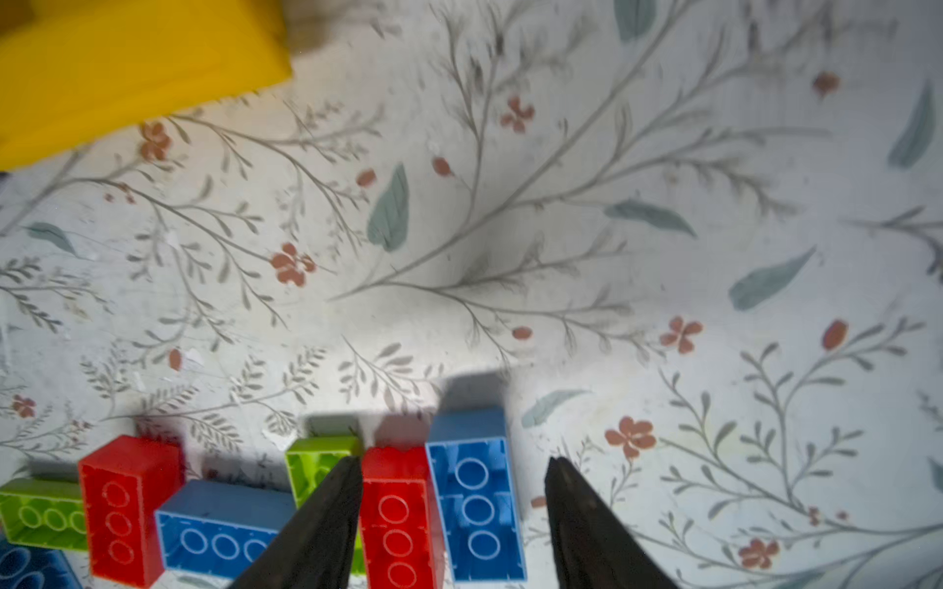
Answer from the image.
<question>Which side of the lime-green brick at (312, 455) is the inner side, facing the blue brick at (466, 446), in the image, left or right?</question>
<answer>right</answer>
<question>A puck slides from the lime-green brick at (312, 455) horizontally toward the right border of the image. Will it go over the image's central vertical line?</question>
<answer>yes</answer>
